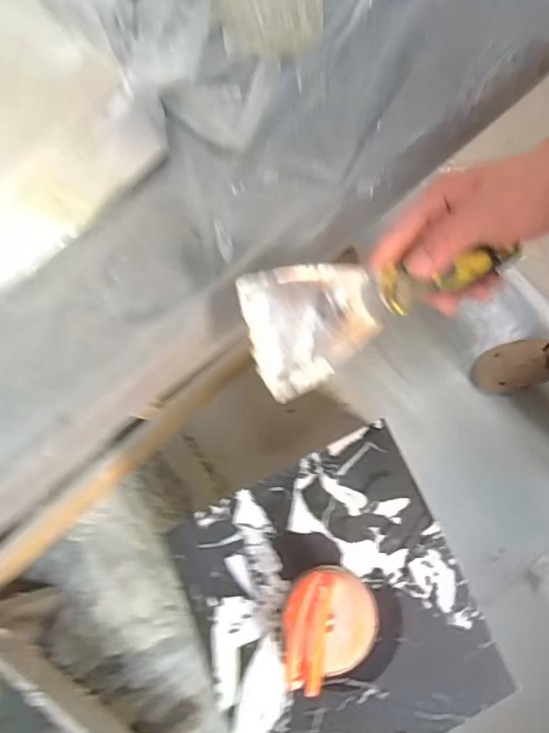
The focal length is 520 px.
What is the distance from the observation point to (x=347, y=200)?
1.219ft

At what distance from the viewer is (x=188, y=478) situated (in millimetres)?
1307

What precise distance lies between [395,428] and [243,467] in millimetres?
371

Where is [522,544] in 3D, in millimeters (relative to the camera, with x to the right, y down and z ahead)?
(556, 381, 1115)

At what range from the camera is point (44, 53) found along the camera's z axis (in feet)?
1.099

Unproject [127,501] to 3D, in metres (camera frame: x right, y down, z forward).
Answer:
(-0.306, 0.287, 1.310)

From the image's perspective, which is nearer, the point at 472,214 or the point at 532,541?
the point at 472,214

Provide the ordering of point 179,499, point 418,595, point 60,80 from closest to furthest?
point 60,80, point 418,595, point 179,499

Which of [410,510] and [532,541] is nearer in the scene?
[410,510]

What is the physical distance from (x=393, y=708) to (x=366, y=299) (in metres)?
0.561

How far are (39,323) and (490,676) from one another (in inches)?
24.69

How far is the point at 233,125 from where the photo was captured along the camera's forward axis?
0.383 metres

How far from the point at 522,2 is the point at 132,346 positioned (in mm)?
404

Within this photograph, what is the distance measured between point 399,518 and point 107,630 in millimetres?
830

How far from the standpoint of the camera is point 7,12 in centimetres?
34.7

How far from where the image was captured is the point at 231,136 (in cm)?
37.2

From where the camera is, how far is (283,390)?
325mm

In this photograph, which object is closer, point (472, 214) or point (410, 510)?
point (472, 214)

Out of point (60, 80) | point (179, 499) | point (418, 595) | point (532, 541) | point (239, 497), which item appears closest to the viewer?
point (60, 80)

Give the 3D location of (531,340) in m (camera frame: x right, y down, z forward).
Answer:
(0.609, -0.067, 1.124)

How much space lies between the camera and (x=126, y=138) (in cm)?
35.4

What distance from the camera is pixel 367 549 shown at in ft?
2.270

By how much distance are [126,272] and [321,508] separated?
442 mm
